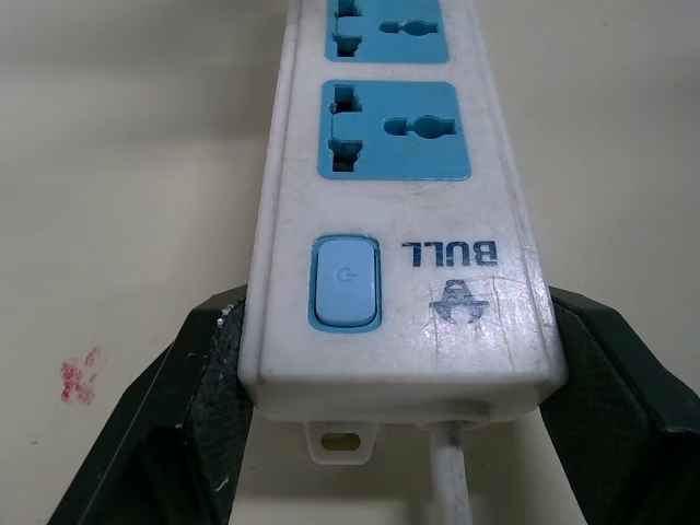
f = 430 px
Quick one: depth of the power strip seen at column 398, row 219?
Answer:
8.6 centimeters, roughly.
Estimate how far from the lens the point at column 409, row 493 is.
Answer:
It's roughly 9.1 centimeters from the lens.
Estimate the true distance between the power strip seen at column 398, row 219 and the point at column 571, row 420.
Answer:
The distance is about 4.7 centimeters.
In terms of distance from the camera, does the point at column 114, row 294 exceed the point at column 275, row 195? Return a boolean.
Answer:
true
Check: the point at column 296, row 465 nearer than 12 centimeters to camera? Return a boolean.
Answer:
true
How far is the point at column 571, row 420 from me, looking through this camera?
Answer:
I'd say 7.3 centimeters.
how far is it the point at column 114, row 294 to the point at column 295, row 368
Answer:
6.7 centimeters or so.
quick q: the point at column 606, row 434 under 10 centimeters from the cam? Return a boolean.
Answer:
true
